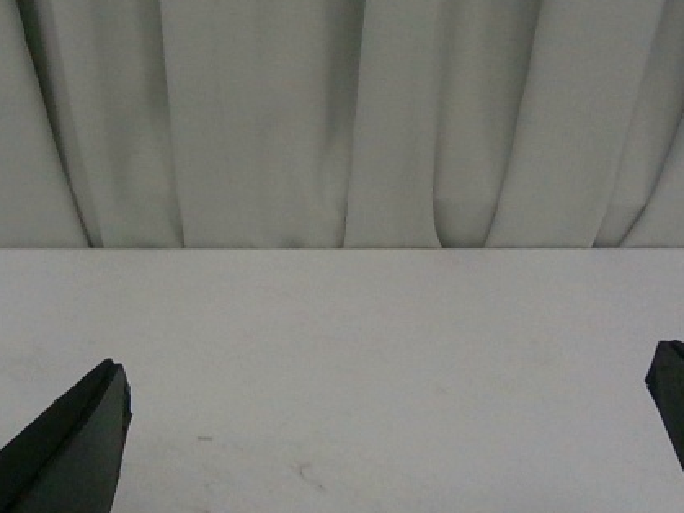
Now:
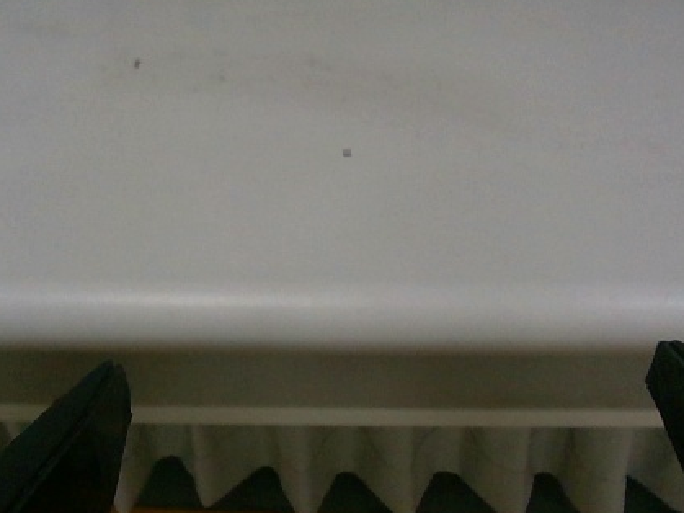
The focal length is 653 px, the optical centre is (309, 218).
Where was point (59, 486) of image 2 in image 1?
on the gripper
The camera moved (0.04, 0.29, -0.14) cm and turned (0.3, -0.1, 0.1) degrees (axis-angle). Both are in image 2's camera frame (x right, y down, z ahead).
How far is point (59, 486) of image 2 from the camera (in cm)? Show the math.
Match in image 1: it moves with the camera, so can't triangulate
Depth ~ 7.8 cm
